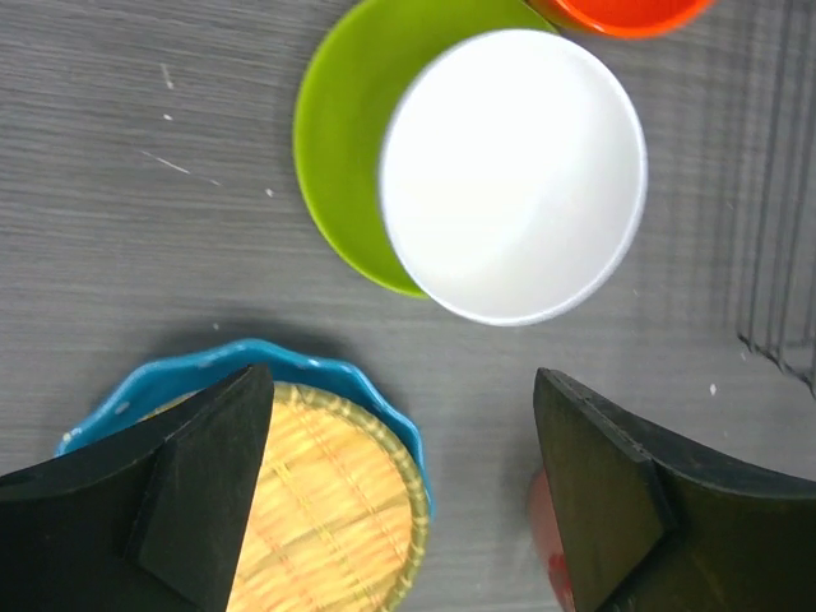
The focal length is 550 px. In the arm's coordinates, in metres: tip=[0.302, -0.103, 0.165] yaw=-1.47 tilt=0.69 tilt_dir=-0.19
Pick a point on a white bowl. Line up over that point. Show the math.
White bowl: at (513, 156)
Where the gripper would land: (337, 284)
Gap right in the picture ≈ 0.065 m
Gap up in the picture ≈ 0.062 m
Picture right, in the arm's axes = (cos(yaw), sin(yaw)) = (cos(-1.47), sin(-1.47)) = (0.101, -0.995)
Picture up, in the arm's axes = (-sin(yaw), cos(yaw)) = (0.995, 0.101)
Move = gap right × picture right + gap up × picture up = 0.065 × (0.101, -0.995) + 0.062 × (0.995, 0.101) = (0.068, -0.058) m
Target = tip + move = (0.302, -0.103) + (0.068, -0.058) = (0.370, -0.161) m
Distance to move = √(0.068² + (-0.058)²) = 0.089 m
Lined up already (within 0.02 m)? 0.089 ≥ 0.02, so no
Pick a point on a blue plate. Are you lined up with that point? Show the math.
Blue plate: at (175, 376)
Where the gripper would land: (337, 284)
Gap right in the picture ≈ -0.079 m
Gap up in the picture ≈ -0.036 m
Picture right, in the arm's axes = (cos(yaw), sin(yaw)) = (cos(-1.47), sin(-1.47)) = (0.101, -0.995)
Picture up, in the arm's axes = (-sin(yaw), cos(yaw)) = (0.995, 0.101)
Move = gap right × picture right + gap up × picture up = -0.079 × (0.101, -0.995) + (-0.036) × (0.995, 0.101) = (-0.044, 0.075) m
Target = tip + move = (0.302, -0.103) + (-0.044, 0.075) = (0.258, -0.028) m
Distance to move = √((-0.044)² + 0.075²) = 0.087 m
Lined up (within 0.02 m)? 0.087 ≥ 0.02, so no
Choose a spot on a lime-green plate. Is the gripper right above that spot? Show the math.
Lime-green plate: at (389, 37)
Where the gripper would land: (337, 284)
Gap right in the picture ≈ 0.026 m
Gap up in the picture ≈ 0.119 m
Picture right, in the arm's axes = (cos(yaw), sin(yaw)) = (cos(-1.47), sin(-1.47)) = (0.101, -0.995)
Picture up, in the arm's axes = (-sin(yaw), cos(yaw)) = (0.995, 0.101)
Move = gap right × picture right + gap up × picture up = 0.026 × (0.101, -0.995) + 0.119 × (0.995, 0.101) = (0.121, -0.014) m
Target = tip + move = (0.302, -0.103) + (0.121, -0.014) = (0.423, -0.117) m
Distance to move = √(0.121² + (-0.014)²) = 0.122 m
Lined up (within 0.02 m)? 0.122 ≥ 0.02, so no
